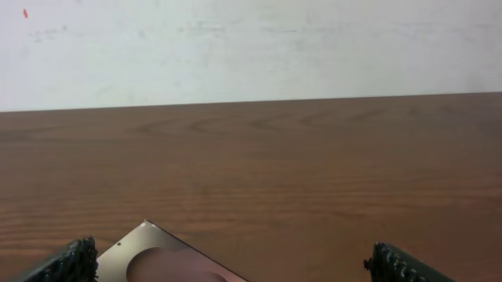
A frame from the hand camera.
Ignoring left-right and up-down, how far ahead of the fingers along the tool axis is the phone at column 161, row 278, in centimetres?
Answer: Close to 12.0 centimetres.
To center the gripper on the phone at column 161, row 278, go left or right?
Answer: Left, judging by the image.
